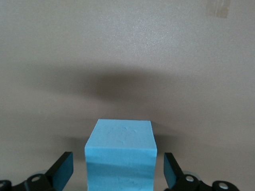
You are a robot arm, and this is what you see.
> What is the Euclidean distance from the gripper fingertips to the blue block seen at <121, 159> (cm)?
3.7 centimetres
